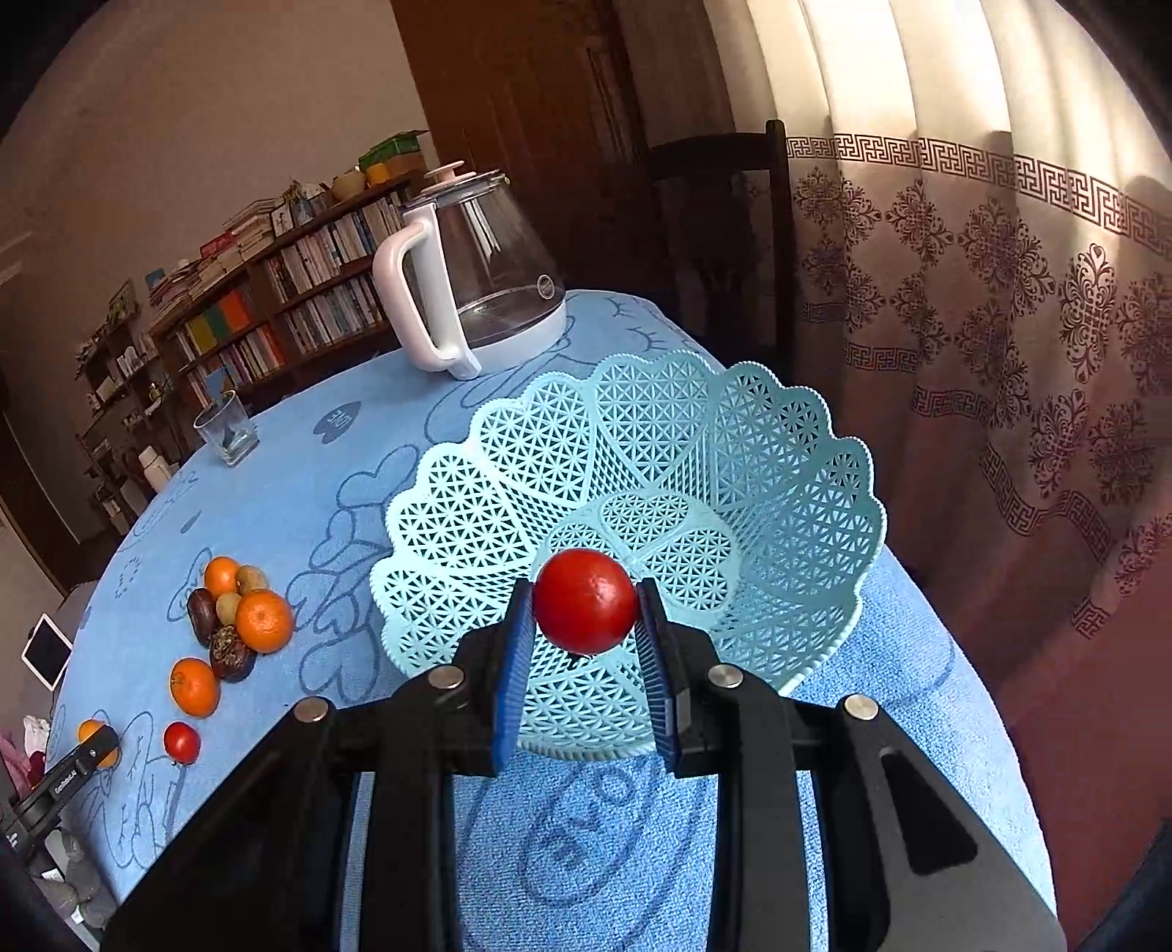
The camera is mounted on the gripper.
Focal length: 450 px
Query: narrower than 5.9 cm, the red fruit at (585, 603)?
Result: Yes.
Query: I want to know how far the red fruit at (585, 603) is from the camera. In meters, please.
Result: Roughly 0.109 m from the viewpoint.
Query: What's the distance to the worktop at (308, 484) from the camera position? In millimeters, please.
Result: It's about 352 mm away.
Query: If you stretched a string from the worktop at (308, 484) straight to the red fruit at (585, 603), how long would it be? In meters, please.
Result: Roughly 0.346 m in a straight line.
